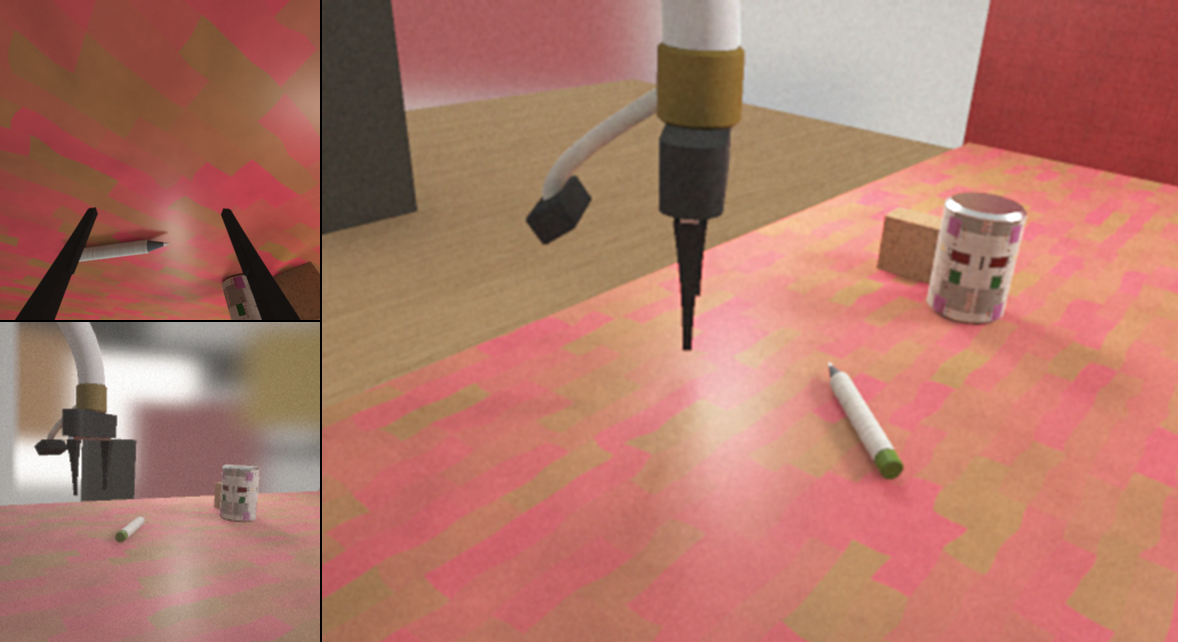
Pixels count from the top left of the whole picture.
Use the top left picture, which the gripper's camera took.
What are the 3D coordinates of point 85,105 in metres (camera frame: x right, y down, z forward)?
(-0.054, -0.040, 0.114)

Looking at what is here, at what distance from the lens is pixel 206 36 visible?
3.67 inches

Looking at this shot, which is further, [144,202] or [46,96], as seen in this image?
[144,202]

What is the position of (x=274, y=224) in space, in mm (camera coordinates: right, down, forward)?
(144, 81, 197)

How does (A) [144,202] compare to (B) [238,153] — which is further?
(A) [144,202]

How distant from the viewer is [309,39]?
0.309 feet

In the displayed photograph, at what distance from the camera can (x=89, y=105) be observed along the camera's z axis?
4.50 inches

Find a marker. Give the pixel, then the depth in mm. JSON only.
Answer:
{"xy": [120, 249], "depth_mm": 204}

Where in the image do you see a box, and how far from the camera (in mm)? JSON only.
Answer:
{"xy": [302, 289], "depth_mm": 247}

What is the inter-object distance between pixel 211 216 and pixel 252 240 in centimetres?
8.5

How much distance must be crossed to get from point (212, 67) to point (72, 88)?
95 mm

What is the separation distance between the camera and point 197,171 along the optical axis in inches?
5.87

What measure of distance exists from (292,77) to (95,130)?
14.6 centimetres

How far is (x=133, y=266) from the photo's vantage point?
0.844 feet

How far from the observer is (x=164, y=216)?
187 mm

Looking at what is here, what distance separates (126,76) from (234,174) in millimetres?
126

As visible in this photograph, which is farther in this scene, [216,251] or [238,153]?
[216,251]

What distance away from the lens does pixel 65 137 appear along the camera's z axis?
0.420 ft

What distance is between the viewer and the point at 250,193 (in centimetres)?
16.7
